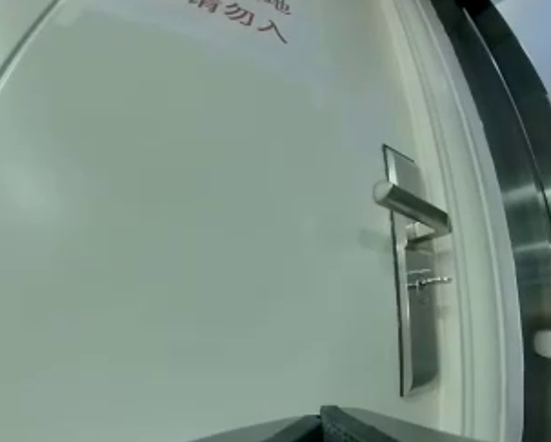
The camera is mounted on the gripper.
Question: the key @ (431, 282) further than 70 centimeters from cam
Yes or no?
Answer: no

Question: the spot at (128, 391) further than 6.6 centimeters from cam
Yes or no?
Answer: yes

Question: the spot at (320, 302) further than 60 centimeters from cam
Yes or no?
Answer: no

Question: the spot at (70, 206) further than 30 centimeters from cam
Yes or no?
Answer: no

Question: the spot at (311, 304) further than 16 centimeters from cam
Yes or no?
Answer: yes

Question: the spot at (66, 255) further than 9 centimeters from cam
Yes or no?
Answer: yes

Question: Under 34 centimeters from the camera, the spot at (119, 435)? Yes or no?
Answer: yes

